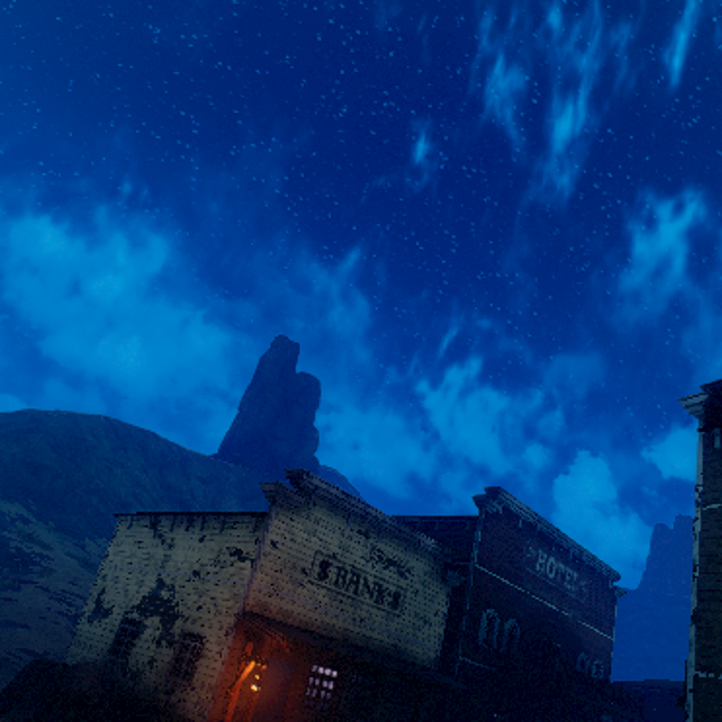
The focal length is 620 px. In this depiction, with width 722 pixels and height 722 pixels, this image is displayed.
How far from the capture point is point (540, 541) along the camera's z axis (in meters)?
31.2

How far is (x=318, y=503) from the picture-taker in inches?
813

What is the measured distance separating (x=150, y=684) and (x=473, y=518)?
1507 cm

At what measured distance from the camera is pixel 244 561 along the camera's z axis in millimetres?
18830

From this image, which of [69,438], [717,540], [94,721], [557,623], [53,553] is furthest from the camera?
[69,438]

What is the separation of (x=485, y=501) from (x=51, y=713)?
18.4 meters

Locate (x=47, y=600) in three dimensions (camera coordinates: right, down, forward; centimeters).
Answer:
(-1786, 1374, 3463)

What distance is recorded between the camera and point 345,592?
2084 cm

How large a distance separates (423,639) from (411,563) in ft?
10.0

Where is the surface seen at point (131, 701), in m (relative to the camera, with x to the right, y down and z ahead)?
(-7.45, 11.07, 19.22)

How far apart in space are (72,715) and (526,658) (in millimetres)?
18196

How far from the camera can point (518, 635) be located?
28340 mm

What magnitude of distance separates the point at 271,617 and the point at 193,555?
3.99 metres

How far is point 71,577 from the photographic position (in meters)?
39.4

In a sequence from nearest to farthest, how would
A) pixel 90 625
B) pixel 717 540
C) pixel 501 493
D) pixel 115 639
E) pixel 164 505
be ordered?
pixel 717 540 < pixel 115 639 < pixel 90 625 < pixel 501 493 < pixel 164 505

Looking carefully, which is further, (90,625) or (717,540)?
(90,625)

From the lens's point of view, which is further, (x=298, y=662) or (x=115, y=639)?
(x=115, y=639)

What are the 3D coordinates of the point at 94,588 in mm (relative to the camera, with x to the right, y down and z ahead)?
(-10665, 9178, 24308)

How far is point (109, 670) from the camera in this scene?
67.9ft

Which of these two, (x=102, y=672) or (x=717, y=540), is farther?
(x=102, y=672)

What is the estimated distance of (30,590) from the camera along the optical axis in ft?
116

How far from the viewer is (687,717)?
42.3 feet

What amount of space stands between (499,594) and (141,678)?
630 inches
